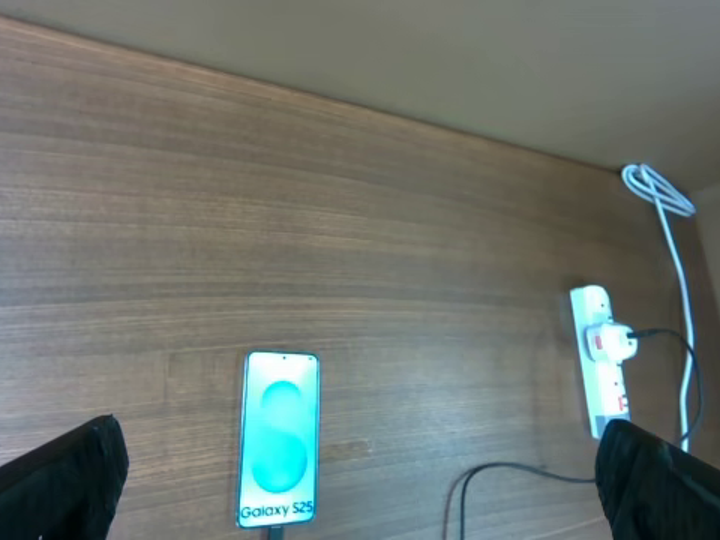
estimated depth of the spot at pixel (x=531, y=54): 516 millimeters
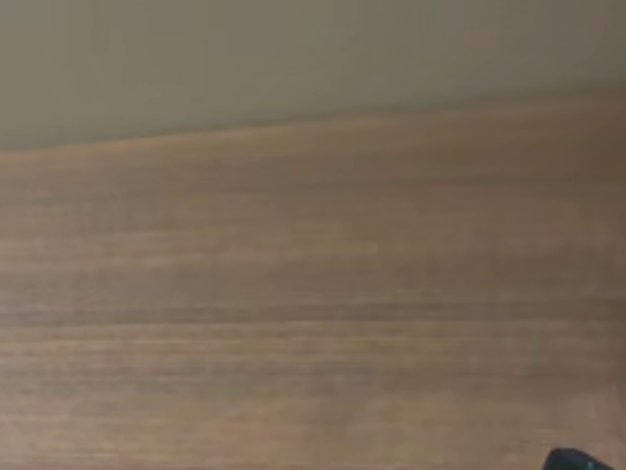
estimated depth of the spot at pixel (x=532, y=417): 368 millimeters
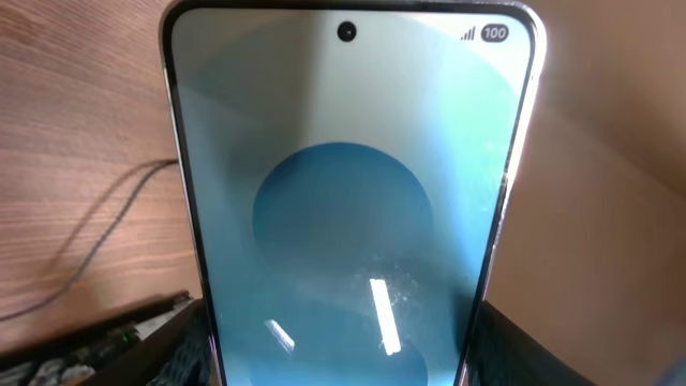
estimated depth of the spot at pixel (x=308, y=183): 79 millimeters
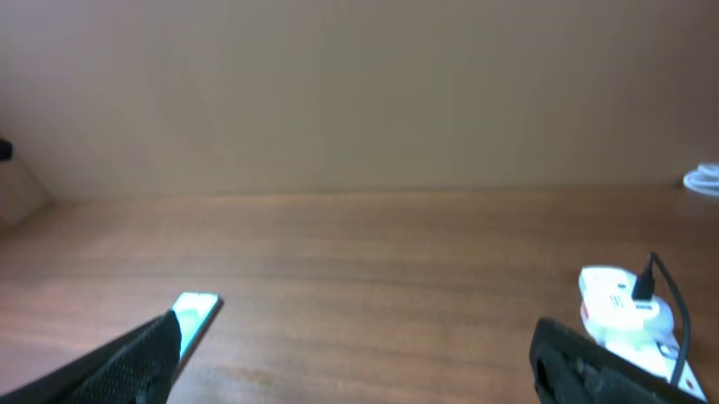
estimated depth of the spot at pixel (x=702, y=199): 530 millimeters
